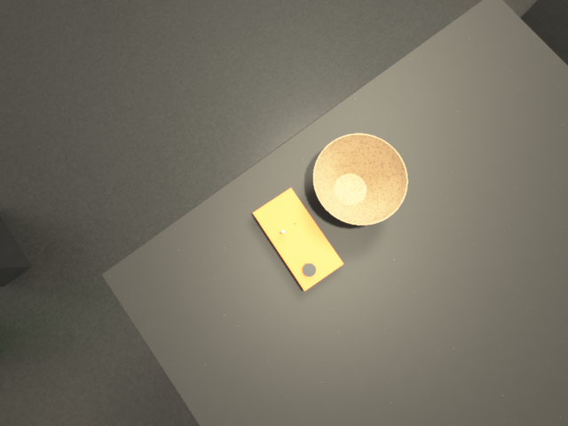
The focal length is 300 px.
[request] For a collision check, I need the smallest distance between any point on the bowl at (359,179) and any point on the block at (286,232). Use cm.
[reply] roughly 4.4 centimetres
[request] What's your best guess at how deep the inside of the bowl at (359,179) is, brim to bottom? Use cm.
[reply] roughly 8.6 centimetres
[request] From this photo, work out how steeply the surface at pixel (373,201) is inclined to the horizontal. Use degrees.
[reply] roughly 56°
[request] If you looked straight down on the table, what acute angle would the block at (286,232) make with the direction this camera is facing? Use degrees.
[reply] roughly 33°
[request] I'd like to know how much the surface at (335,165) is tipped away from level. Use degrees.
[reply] roughly 57°
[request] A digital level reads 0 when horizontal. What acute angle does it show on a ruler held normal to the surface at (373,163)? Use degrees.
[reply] roughly 32°
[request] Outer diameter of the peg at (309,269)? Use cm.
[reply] roughly 2.7 centimetres
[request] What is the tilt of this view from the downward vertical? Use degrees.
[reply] roughly 9°
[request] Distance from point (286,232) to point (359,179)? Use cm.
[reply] roughly 19.6 centimetres
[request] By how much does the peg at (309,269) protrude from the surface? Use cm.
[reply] roughly 0.8 centimetres
